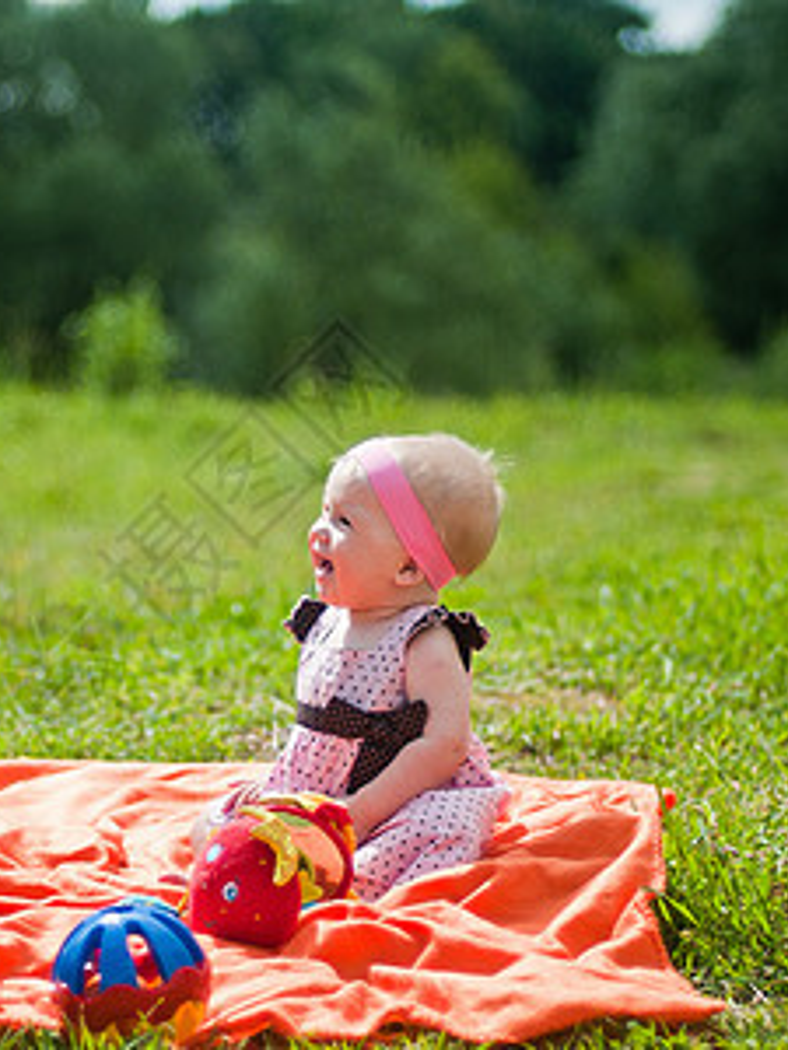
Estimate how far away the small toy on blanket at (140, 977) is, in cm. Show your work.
Endpoints: (51, 969), (209, 969)
True size ≈ 26.5 cm
Size in the image = 209 − 51 = 158 px
Focal length ≈ 1500 px
Distance = focal length × true size ÷ size in the image = 1500 × 26.5 ÷ 158 = 251.6 cm
